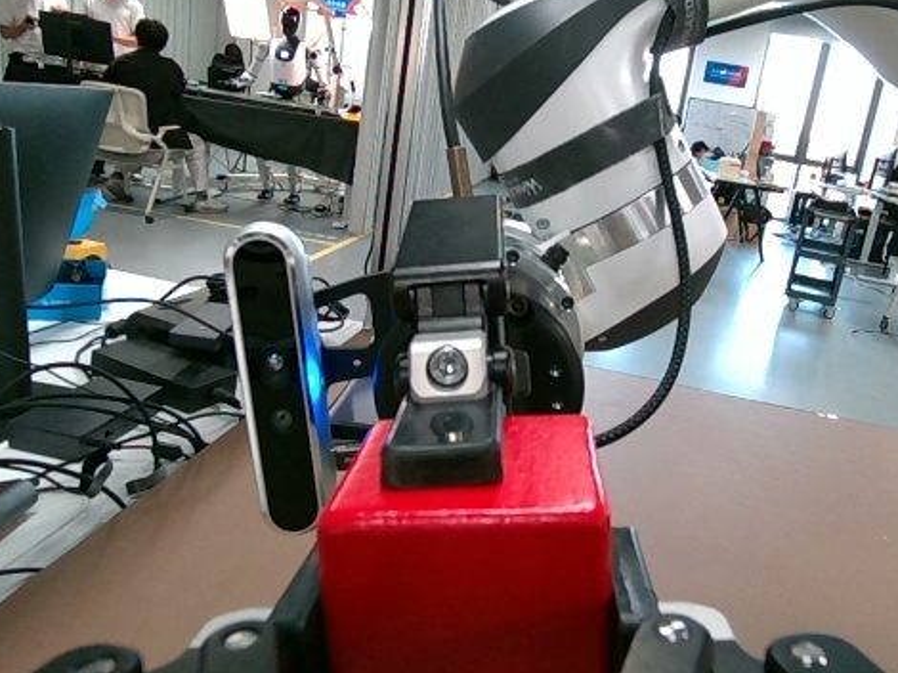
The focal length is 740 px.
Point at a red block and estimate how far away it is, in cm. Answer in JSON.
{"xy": [467, 595], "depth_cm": 12.7}
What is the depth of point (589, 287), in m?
0.36
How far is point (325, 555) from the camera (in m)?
0.13
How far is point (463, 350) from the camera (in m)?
0.16
